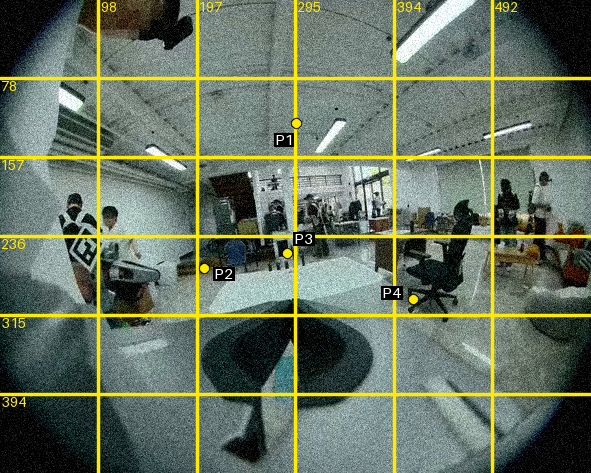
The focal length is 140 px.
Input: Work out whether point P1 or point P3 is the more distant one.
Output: point P3
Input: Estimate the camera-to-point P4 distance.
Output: 1.37 metres
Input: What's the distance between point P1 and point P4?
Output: 3.47 metres
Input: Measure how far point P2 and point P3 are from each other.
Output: 2.59 metres
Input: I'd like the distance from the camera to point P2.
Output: 3.77 metres
